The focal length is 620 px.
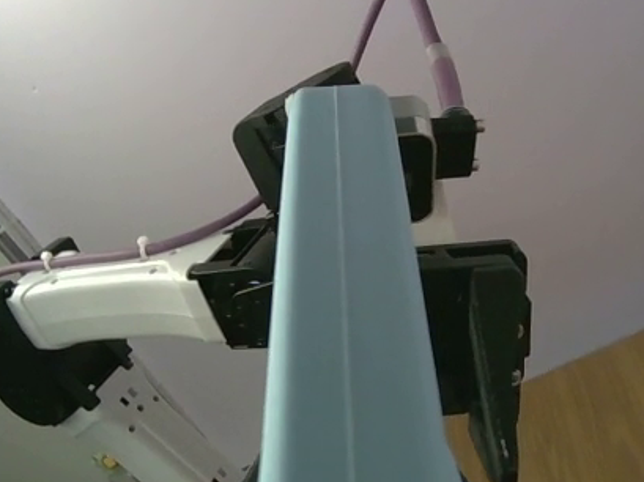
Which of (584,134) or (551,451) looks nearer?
(551,451)

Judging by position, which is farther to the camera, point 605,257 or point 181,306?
point 605,257

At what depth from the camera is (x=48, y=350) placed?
47.0 cm

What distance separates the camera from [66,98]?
0.745m

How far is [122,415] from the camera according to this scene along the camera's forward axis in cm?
50.4

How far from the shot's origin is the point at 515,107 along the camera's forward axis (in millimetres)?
667

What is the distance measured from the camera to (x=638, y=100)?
2.107 feet

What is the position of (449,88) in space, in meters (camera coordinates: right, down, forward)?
(0.048, -0.057, 0.228)

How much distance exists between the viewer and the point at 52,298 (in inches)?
17.24

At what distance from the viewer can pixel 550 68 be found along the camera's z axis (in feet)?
2.114

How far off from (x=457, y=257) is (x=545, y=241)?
521mm

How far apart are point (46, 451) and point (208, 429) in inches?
12.00

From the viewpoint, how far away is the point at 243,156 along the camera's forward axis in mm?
331

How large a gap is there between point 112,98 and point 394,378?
736 millimetres

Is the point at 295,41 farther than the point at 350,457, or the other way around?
the point at 295,41

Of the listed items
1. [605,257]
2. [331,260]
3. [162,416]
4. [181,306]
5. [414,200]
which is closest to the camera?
[331,260]

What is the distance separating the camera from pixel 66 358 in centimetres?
48.1

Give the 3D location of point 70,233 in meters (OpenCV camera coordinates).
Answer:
(-0.328, -0.009, 0.818)

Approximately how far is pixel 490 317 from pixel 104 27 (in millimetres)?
633

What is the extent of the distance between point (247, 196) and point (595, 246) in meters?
0.422

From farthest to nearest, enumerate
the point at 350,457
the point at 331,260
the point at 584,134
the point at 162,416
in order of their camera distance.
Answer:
the point at 584,134 > the point at 162,416 > the point at 331,260 > the point at 350,457

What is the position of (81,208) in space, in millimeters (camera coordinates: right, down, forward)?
(-308, -41, 803)

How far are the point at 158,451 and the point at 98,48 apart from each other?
45.7 centimetres
